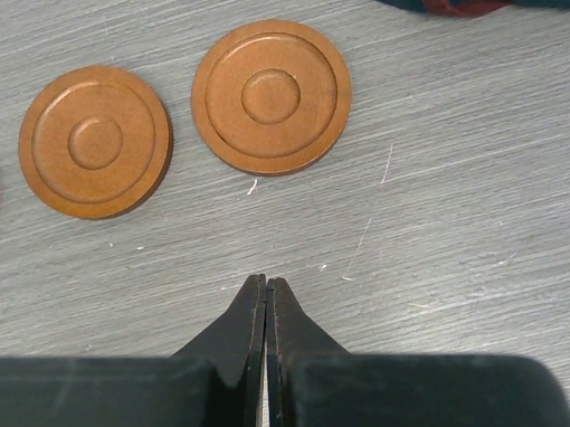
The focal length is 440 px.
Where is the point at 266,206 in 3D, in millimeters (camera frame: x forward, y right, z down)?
(300, -13, -5)

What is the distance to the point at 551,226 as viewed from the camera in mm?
286

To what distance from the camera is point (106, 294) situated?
0.974 ft

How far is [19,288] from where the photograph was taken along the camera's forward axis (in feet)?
0.988

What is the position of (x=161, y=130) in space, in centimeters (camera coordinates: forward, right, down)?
(30.3, -8.5, -5.7)

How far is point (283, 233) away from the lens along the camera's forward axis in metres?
0.296

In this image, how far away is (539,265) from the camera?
0.282m

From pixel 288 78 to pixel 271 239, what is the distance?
0.111 meters

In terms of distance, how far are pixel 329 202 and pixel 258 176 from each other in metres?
0.051

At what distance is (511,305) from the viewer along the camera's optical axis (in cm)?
28.0

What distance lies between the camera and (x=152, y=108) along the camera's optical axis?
30.6cm

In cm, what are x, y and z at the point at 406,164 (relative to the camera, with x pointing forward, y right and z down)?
(29.8, 8.1, -3.2)

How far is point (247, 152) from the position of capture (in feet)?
0.975

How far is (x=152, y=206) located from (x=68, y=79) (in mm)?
110

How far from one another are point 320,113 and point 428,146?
0.250 feet

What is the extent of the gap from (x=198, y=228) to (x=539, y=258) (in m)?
0.224

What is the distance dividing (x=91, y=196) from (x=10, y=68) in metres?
0.126

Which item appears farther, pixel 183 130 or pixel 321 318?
pixel 183 130

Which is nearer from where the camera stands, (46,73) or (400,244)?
(400,244)

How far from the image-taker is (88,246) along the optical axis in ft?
0.995

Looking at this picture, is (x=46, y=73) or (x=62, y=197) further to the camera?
(x=46, y=73)
